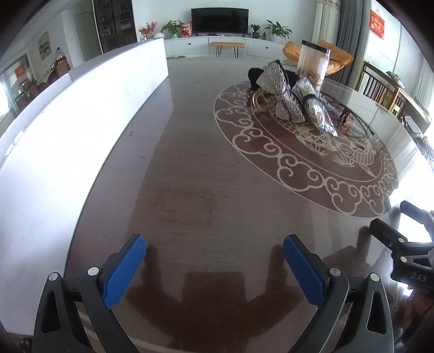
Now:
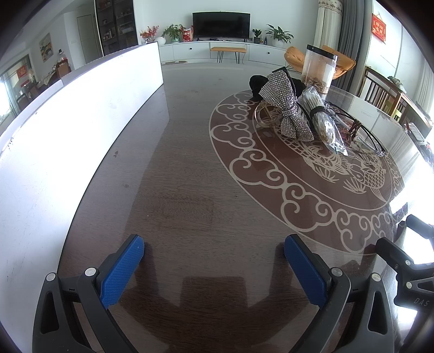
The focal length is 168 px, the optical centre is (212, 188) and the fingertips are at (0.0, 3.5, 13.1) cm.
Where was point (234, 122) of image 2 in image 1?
[235, 107]
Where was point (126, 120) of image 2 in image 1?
[137, 108]
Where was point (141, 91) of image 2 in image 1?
[150, 83]
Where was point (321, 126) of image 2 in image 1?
[312, 109]
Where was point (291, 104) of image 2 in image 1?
[283, 90]
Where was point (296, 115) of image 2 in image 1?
[288, 99]
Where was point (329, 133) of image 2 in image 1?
[319, 116]
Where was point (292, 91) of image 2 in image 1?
[285, 79]
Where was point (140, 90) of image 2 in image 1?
[148, 81]
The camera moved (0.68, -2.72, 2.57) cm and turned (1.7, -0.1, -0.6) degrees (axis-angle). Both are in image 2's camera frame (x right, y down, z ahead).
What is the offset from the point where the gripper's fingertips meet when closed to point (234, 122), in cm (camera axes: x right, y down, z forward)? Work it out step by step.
Same point in image 1: (235, 107)
Lens distortion: small
Without the rotation = (235, 107) rotated by (-1.7, 0.1, 0.6) degrees = (236, 113)
Disparity in y = 113 - 122 = -9 px, too small to triangulate
Depth by eye ~ 20.2 cm
Right of the camera ~ 2.8 cm
Down from the camera ~ -8.4 cm
Offset = (right, down, depth) - fingertips = (2.8, -8.4, 20.2) - (0.0, 3.5, 13.1) = (2.8, -11.9, 7.1) cm
Between the fingers? no
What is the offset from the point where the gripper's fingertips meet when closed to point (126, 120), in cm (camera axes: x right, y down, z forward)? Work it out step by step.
Same point in image 1: (137, 108)
Lens distortion: too large to triangulate
Depth by eye ~ 20.4 cm
Right of the camera ~ -12.5 cm
Down from the camera ~ -9.7 cm
Offset = (right, down, depth) - fingertips = (-12.5, -9.7, 20.4) - (0.0, 3.5, 13.1) = (-12.5, -13.2, 7.3) cm
Between the fingers? no
